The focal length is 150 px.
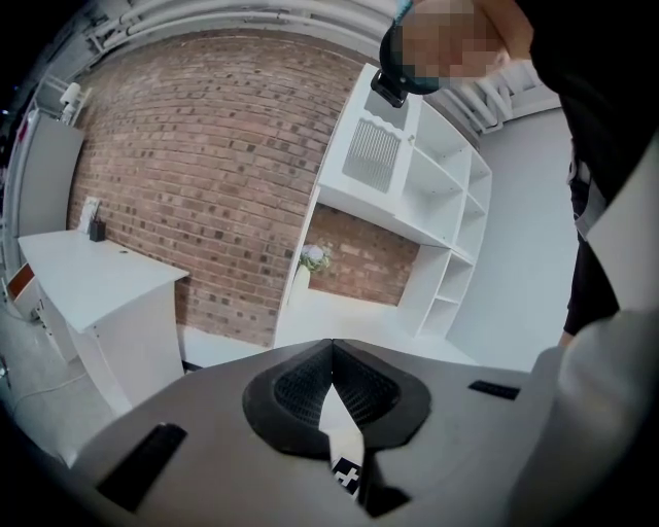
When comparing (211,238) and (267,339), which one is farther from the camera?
(267,339)

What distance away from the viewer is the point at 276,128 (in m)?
0.621

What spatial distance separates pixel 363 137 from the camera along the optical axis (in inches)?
17.58

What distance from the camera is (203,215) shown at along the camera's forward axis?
2.079 ft

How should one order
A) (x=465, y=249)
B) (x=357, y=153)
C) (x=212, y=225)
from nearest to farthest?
1. (x=357, y=153)
2. (x=212, y=225)
3. (x=465, y=249)

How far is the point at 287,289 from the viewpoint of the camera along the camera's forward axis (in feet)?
1.738

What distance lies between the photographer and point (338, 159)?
441 millimetres

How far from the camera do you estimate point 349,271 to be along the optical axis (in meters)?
0.870

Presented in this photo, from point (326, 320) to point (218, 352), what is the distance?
2.407ft

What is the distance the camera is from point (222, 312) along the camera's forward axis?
756 mm

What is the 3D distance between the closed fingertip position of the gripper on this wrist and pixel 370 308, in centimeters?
80.3

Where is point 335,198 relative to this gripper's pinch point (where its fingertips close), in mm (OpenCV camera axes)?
(10, -294, 449)

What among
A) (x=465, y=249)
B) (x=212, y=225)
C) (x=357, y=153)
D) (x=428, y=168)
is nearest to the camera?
(x=357, y=153)

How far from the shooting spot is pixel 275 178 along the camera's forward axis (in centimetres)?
68.2

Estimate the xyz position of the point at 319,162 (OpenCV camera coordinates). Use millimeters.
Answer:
(-54, -509, 710)

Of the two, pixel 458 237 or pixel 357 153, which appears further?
pixel 458 237

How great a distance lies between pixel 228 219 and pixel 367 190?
0.653 meters

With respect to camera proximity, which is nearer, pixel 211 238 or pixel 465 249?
pixel 211 238

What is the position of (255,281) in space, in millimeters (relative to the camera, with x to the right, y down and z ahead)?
(-391, 102, 767)

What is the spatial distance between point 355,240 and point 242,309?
29.05 inches

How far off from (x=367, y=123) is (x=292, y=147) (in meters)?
0.401

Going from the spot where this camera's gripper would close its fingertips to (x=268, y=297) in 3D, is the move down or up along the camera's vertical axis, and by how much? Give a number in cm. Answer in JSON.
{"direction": "down", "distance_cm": 14.2}

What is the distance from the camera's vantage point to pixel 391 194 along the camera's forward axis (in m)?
0.501

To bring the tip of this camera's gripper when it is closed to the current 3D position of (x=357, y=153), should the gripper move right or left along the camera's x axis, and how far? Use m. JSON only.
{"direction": "right", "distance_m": 0.084}

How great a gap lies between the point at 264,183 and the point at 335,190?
1.374ft

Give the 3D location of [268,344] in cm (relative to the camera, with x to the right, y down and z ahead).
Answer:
(-38.5, 51.1, 86.1)

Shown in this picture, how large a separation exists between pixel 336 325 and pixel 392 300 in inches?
21.34
